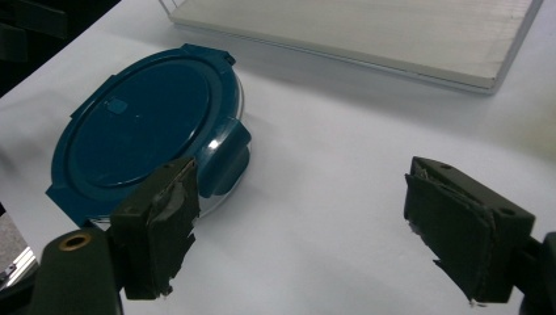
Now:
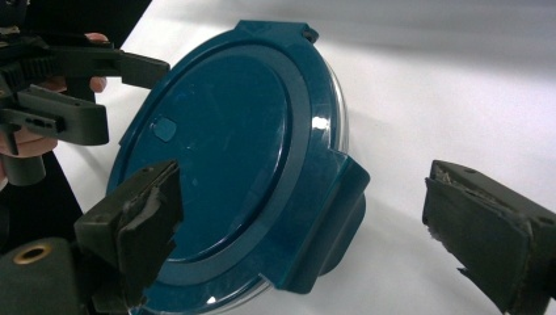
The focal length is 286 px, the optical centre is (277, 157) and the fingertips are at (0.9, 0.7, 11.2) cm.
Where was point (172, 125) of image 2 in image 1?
[124, 104]
